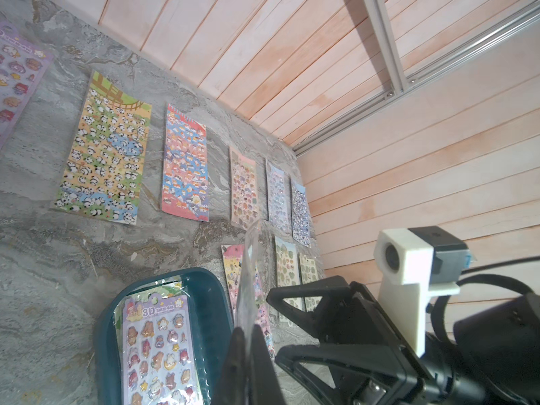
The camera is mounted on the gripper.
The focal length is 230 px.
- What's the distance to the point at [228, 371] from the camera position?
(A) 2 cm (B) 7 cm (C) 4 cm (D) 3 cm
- B
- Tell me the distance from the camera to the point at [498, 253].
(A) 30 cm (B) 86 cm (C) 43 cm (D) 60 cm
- D
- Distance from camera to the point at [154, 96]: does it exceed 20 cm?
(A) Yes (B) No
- A
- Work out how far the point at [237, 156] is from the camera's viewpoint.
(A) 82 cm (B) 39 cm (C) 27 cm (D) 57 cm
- D
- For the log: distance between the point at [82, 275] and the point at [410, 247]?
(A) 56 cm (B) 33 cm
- B
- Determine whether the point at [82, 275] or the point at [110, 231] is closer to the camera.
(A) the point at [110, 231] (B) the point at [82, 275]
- B
